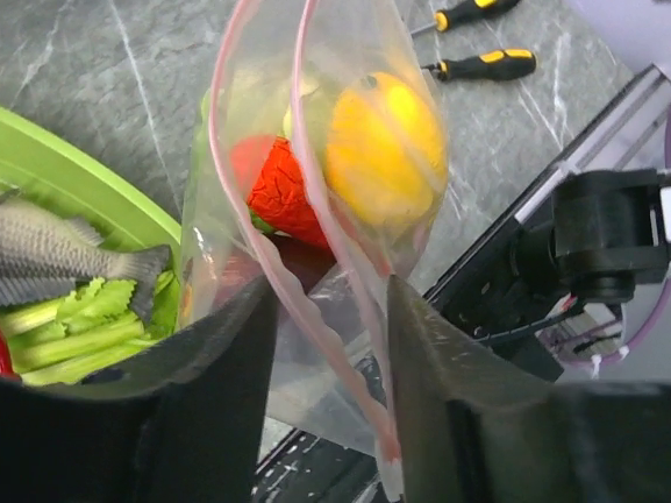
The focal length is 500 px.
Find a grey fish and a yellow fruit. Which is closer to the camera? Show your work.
Grey fish: at (14, 253), depth ≈ 32.2 cm
Yellow fruit: at (386, 142), depth ≈ 20.6 cm
Compare the depths: 20.6 < 32.2
Answer: yellow fruit
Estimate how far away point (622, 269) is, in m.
0.31
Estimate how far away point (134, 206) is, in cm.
31.5
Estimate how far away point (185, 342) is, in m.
0.09
